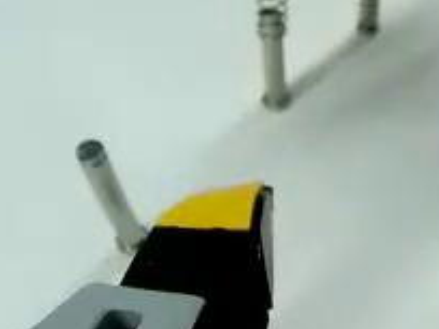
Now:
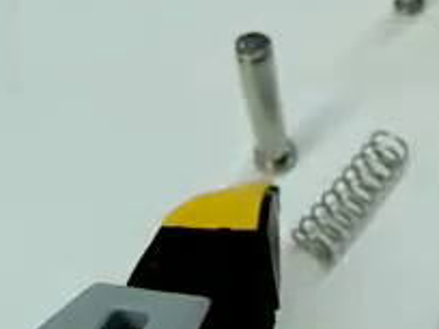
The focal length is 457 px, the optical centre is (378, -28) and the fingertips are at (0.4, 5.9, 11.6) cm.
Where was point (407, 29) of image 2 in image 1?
[276, 121]
